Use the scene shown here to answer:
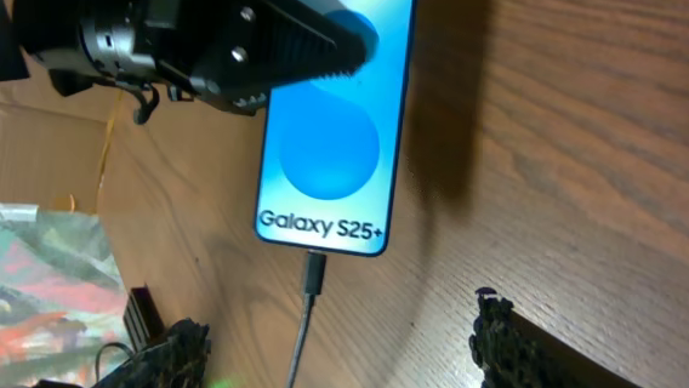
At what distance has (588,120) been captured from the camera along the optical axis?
0.633ft

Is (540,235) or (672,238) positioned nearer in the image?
(672,238)

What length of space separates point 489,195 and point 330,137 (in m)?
0.10

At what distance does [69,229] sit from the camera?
32.95 inches

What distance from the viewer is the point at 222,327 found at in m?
0.41

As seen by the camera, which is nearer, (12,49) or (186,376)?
(186,376)

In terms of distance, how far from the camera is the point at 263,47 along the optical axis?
7.86 inches

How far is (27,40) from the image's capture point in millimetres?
212

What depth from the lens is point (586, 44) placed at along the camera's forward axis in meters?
0.20

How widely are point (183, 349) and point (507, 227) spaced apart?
0.18m

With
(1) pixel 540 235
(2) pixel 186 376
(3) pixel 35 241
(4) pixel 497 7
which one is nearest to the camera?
(2) pixel 186 376

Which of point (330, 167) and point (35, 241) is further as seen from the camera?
point (35, 241)

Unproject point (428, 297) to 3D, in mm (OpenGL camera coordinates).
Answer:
(51, -64, -244)

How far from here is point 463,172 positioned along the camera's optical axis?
23.5 cm

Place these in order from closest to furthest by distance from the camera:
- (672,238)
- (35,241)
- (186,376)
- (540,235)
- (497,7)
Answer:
(186,376), (672,238), (540,235), (497,7), (35,241)

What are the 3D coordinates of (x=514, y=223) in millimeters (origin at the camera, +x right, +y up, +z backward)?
(90, -16, -212)

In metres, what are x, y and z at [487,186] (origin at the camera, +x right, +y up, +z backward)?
(0.079, 0.004, -0.224)

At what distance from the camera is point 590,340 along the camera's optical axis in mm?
184

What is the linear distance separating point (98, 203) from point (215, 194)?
1.708 feet

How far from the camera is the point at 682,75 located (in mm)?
171

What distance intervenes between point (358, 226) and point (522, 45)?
133 mm

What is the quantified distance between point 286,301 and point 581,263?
0.23 meters

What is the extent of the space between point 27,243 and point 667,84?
1.03 metres
